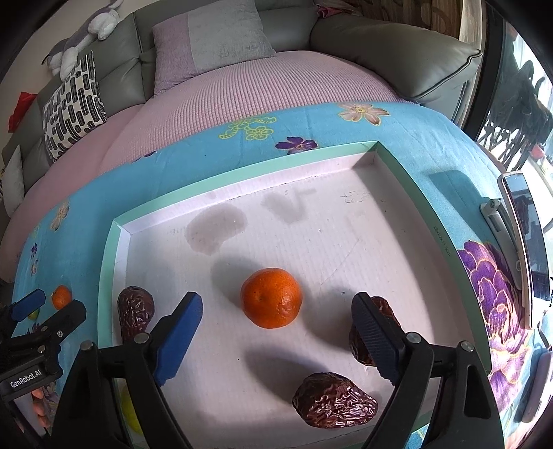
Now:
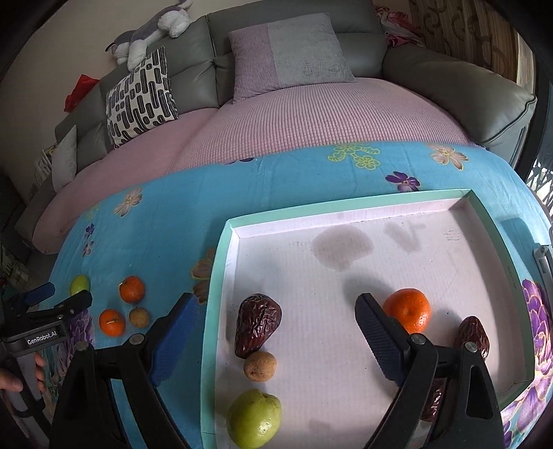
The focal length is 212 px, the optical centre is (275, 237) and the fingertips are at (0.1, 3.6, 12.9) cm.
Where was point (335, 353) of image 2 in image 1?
[206, 341]
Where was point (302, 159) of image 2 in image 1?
[194, 143]
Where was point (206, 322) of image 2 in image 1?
[98, 319]
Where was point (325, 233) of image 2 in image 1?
[200, 216]
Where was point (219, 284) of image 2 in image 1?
[109, 282]
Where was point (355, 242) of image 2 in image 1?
[228, 221]
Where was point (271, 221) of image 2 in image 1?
[149, 213]
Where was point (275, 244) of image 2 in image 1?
[156, 235]
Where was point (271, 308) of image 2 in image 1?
[137, 299]
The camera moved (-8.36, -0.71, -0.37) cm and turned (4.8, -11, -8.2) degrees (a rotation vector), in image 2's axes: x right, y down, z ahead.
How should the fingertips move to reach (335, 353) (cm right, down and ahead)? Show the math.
Match in image 1: (206, 341)
Lens distortion: too large to triangulate
Depth ≈ 14.4 cm
Right of the camera ≈ 4.7 cm
Down from the camera ≈ 9.1 cm
Offset = (right, down, depth) - fingertips = (4.7, 9.1, 14.4) - (0.1, 3.6, 12.9) = (4.6, 5.5, 1.5) cm
Would the fingertips close on that exact spot? no
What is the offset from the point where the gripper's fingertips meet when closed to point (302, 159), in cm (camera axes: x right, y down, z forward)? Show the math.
Match in image 1: (194, 143)
Lens distortion: too large to triangulate
Depth ≈ 30.2 cm
Right of the camera ≈ 4.1 cm
Down from the camera ≈ -11.8 cm
Offset = (right, down, depth) - fingertips = (4.1, -11.8, 30.2) - (0.1, 3.6, 12.9) = (4.0, -15.4, 17.3) cm
Would the fingertips close on that exact spot? no
